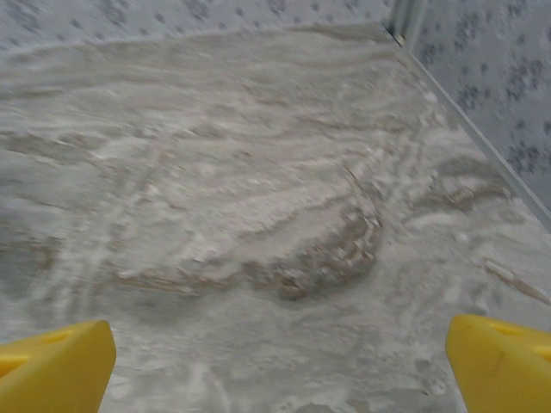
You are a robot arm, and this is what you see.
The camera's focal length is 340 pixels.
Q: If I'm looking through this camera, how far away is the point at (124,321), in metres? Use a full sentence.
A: The range from the camera to the point at (124,321) is 0.222 metres.
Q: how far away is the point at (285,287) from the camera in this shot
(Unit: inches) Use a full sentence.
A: The point at (285,287) has a depth from the camera of 9.3 inches.
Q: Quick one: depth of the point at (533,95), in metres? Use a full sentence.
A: Looking through the camera, the point at (533,95) is about 0.344 metres away.
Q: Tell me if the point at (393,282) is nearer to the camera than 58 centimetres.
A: yes
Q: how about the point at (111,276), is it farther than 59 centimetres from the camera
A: no
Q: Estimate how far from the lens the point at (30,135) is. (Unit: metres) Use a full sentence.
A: The distance from the camera to the point at (30,135) is 0.340 metres.
